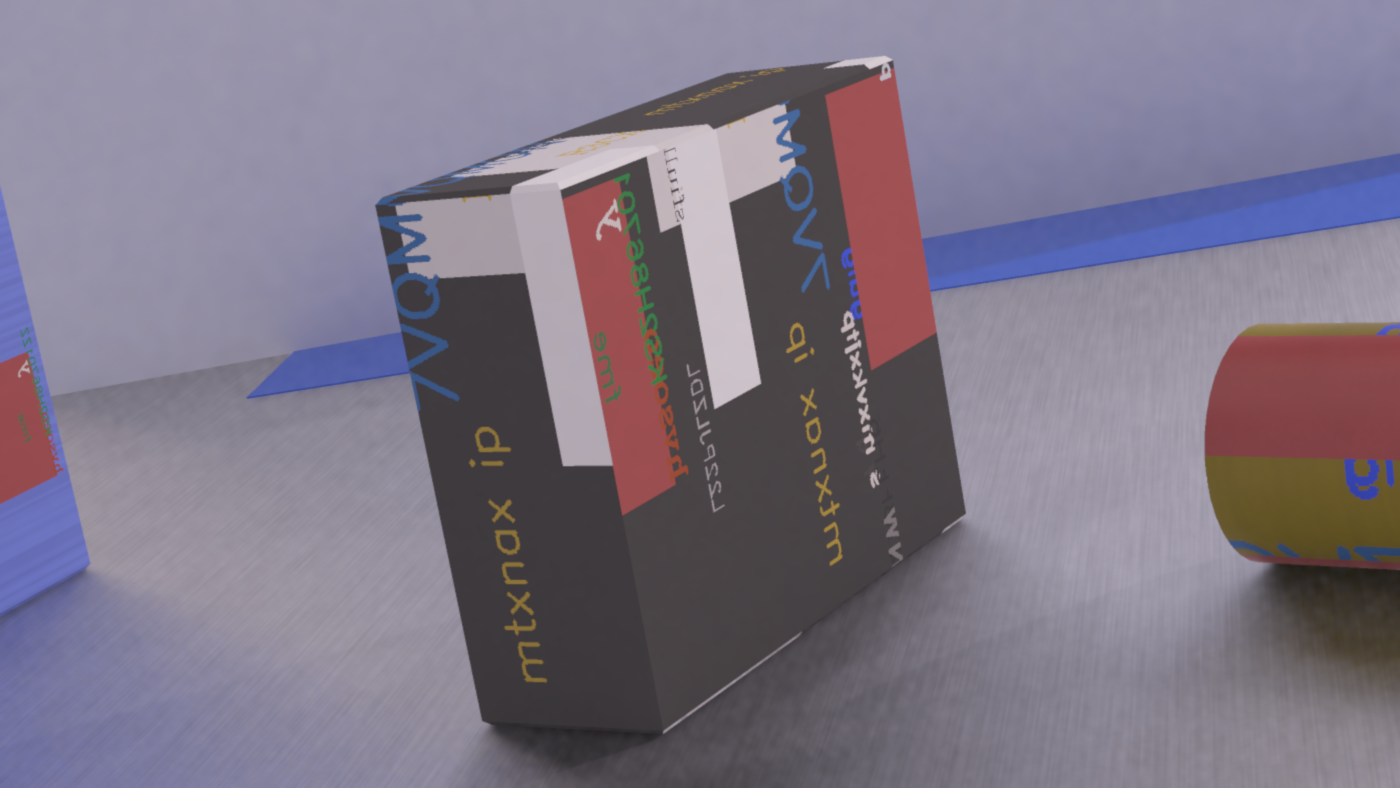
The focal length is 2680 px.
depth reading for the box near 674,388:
35.0 cm.
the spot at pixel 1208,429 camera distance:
35.7 cm.
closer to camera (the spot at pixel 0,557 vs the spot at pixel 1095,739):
The spot at pixel 1095,739.
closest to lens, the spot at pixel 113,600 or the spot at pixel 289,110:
The spot at pixel 113,600.
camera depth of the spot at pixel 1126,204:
65.0 cm.
